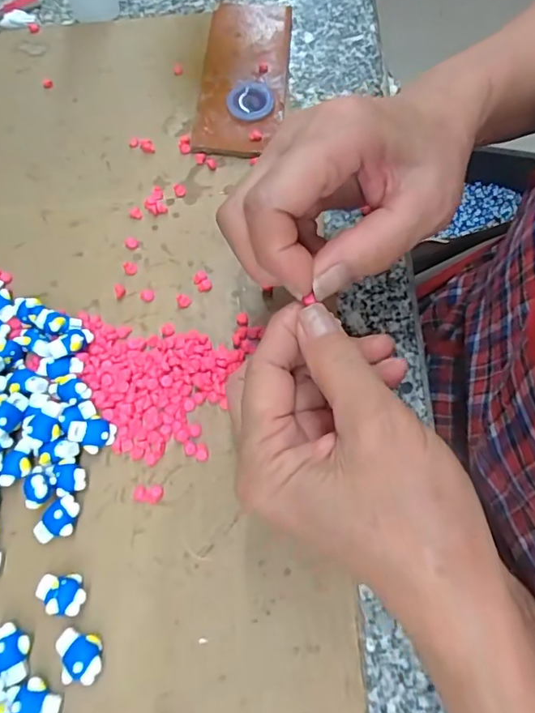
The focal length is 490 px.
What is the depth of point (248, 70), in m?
0.335
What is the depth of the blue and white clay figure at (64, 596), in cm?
21.5
